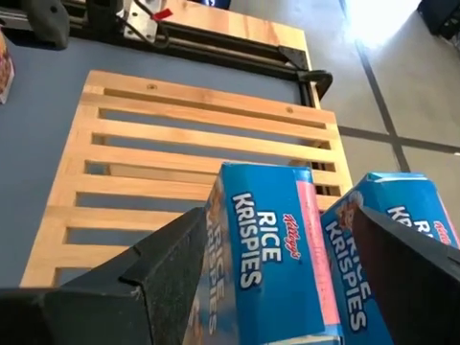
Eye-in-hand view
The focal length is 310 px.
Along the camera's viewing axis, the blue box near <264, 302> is 0.098 metres out.
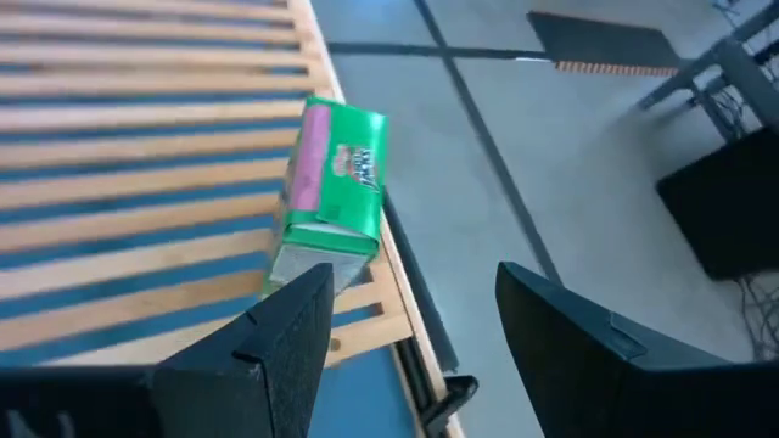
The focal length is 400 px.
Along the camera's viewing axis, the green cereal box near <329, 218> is 0.159 metres out.
